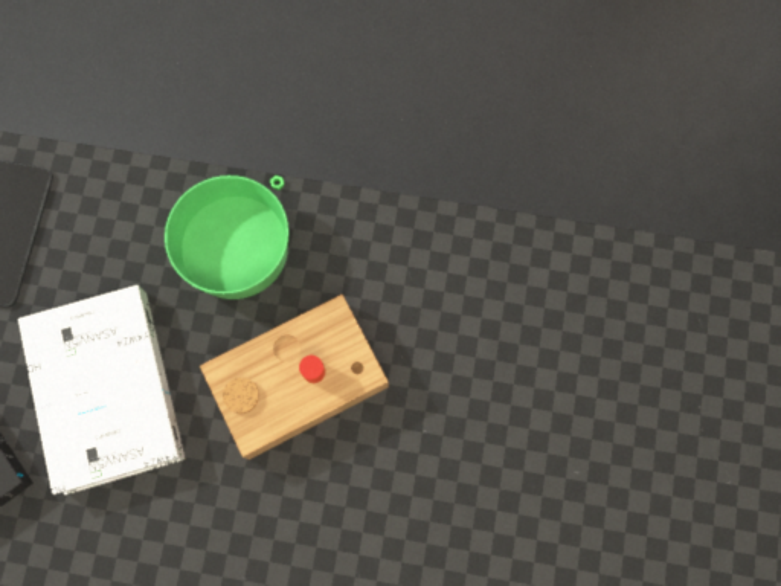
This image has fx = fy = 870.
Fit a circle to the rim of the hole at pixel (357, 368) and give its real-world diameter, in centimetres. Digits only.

1.3

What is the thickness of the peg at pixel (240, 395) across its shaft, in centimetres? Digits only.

3.5

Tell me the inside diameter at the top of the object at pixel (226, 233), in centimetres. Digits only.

12.3

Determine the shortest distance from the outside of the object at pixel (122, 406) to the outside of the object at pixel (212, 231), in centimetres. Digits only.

4.4

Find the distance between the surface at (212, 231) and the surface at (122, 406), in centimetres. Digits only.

20.7

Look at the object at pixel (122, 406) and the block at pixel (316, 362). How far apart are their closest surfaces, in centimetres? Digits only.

4.3

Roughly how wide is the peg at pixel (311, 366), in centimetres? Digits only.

2.3

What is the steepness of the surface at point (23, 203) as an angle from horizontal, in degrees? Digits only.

0

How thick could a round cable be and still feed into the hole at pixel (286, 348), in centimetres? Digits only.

2.7

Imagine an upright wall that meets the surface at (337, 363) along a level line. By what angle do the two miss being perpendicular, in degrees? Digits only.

0

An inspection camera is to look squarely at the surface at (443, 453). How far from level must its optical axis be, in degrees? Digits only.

90

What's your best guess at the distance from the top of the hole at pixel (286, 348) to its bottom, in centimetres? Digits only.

0.4

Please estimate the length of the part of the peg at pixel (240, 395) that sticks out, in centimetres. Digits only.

0.7

